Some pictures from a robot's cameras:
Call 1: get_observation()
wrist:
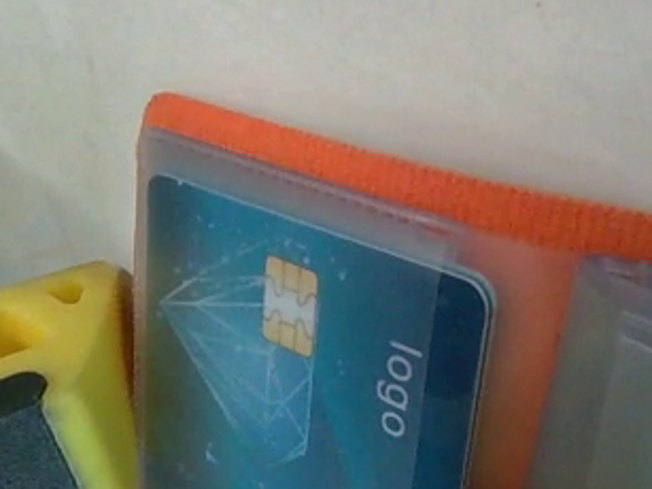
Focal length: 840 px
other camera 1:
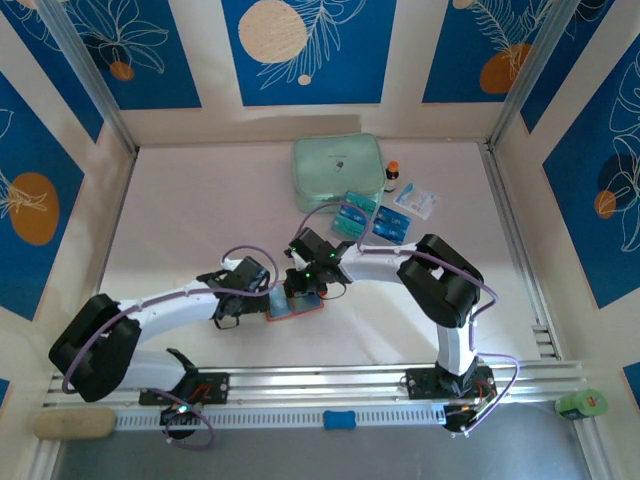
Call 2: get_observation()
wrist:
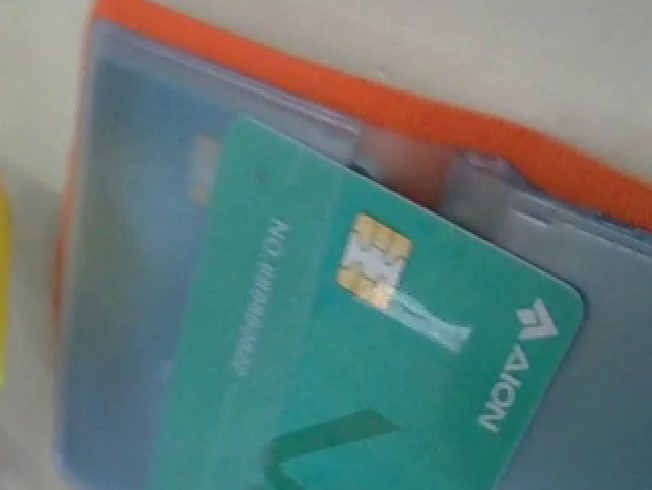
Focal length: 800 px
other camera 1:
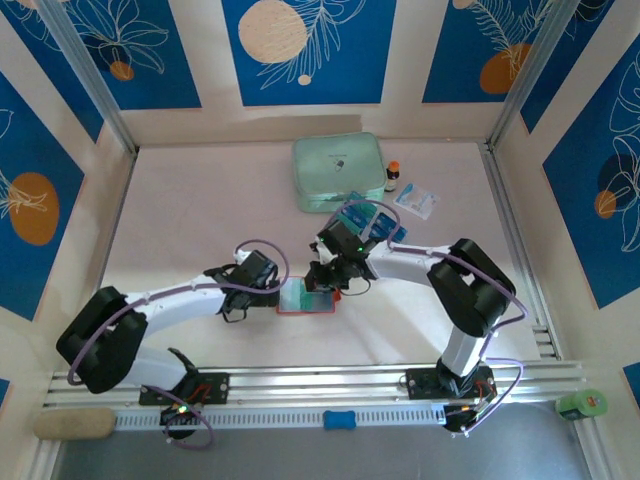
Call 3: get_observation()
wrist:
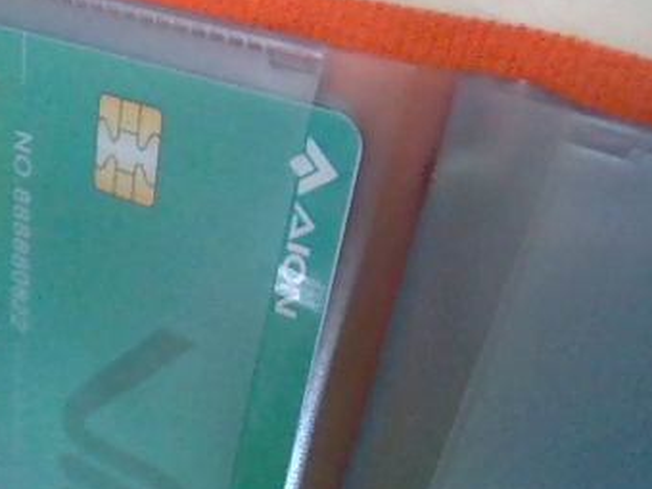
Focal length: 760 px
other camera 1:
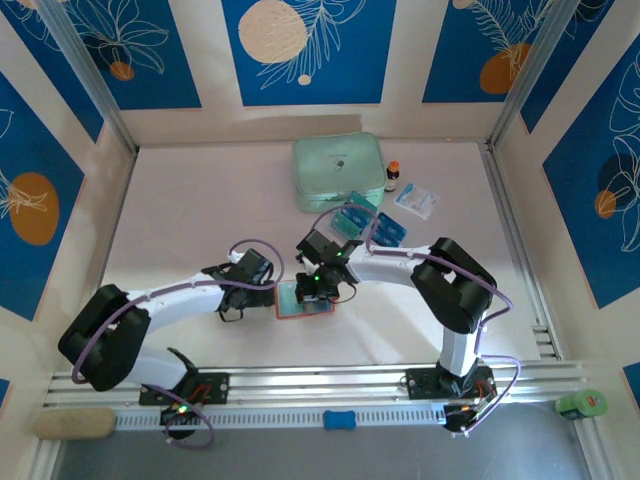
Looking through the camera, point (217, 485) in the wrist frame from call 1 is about 118 millimetres away.
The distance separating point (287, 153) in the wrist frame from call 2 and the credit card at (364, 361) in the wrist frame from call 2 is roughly 33 millimetres.
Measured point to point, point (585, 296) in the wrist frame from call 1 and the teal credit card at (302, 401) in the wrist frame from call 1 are 40 millimetres apart.
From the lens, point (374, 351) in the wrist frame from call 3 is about 85 millimetres away.
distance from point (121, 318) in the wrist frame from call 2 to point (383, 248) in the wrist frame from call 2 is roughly 66 millimetres
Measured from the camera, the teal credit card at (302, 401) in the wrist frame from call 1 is 104 millimetres away.
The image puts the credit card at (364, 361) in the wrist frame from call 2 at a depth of 119 millimetres.
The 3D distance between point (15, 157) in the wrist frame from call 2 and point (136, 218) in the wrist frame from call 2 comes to 40 millimetres.
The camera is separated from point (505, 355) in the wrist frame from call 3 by 80 millimetres.
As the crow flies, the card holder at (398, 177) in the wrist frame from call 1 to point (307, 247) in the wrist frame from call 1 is 14 millimetres.
